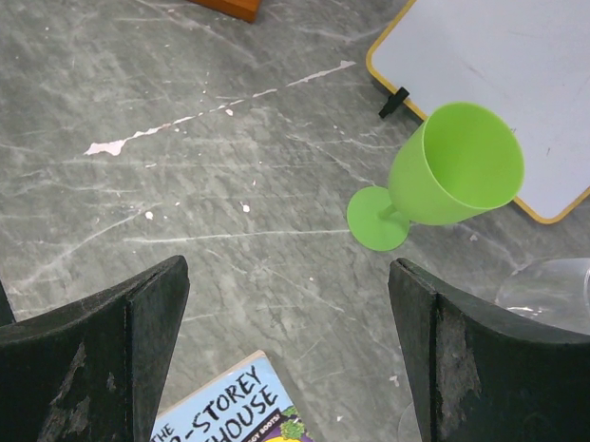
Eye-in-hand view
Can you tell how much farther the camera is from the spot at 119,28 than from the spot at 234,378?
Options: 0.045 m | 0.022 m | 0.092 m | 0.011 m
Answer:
0.092 m
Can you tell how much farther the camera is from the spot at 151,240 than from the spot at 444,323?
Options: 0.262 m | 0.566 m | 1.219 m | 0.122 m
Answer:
0.262 m
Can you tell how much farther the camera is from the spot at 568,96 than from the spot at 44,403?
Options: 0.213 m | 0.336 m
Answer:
0.336 m
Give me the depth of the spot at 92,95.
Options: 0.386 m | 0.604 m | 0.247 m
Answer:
0.386 m
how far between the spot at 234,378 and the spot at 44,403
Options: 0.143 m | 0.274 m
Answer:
0.274 m
